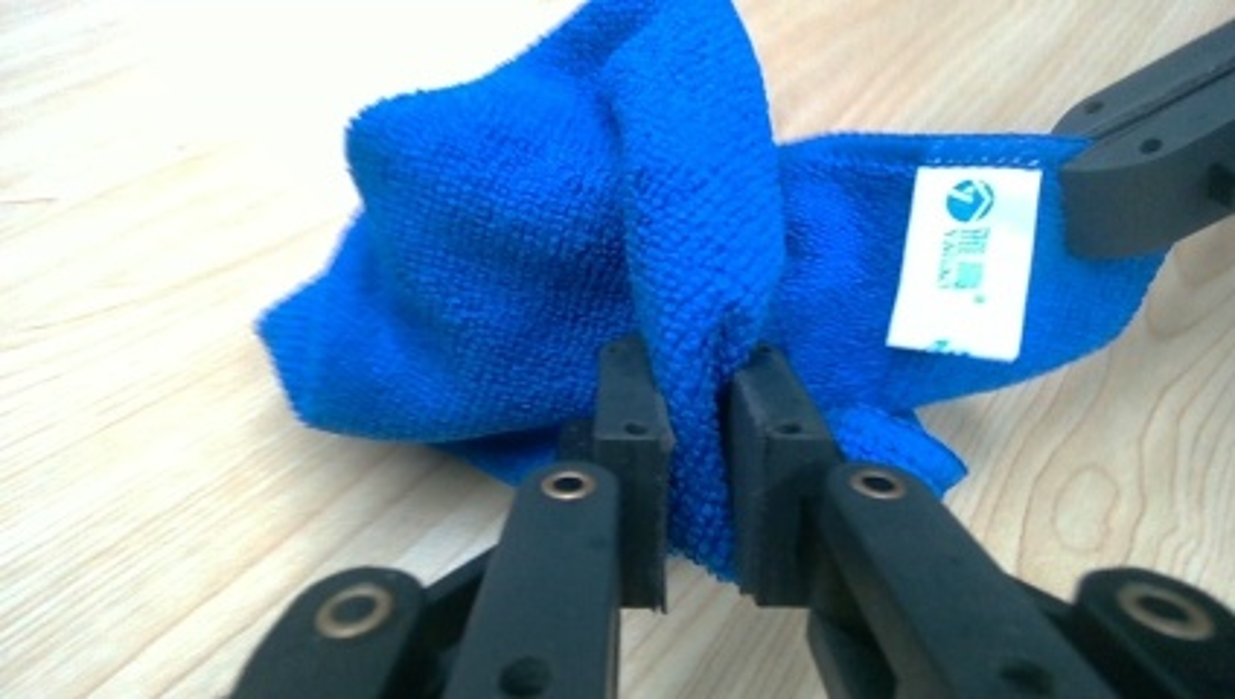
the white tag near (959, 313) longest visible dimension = 3.3 cm
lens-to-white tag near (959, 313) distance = 11.2 cm
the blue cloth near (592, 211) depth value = 9.5 cm
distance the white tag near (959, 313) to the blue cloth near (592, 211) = 6.8 cm
